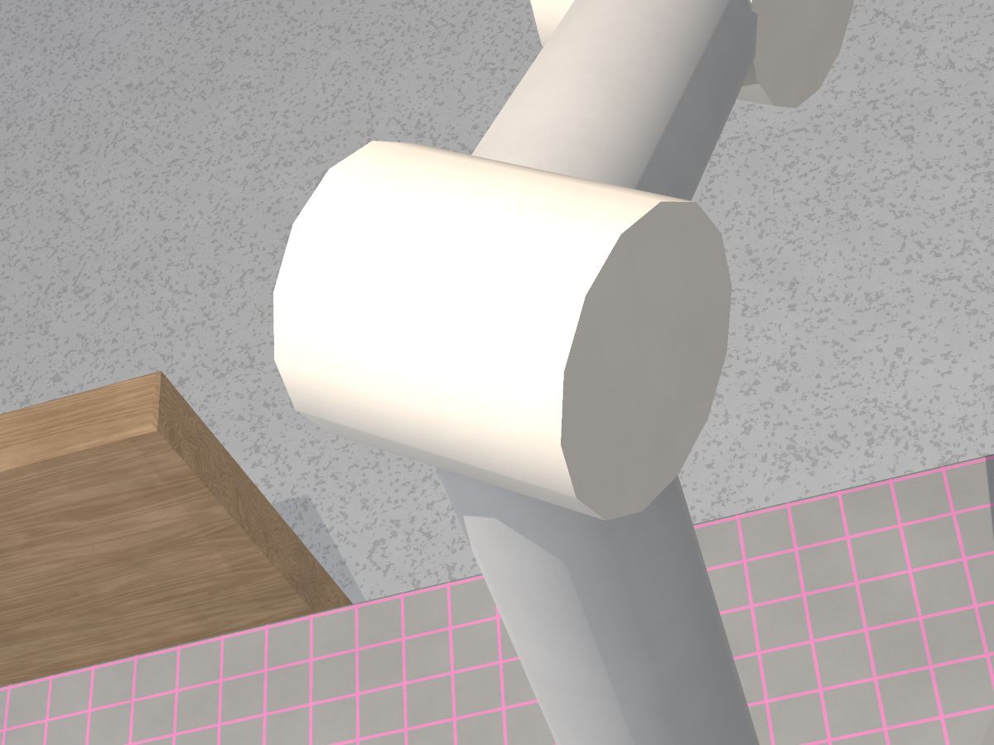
- Does the gap between the lens and point (277,388) exceed 5000 mm?
A: No
B: Yes
- A
- How far is point (539,98) from where the picture was taken?
A: 562 mm
B: 1160 mm
- A
- Point (290,365): less than 400 mm from camera?
A: No
B: Yes
- A
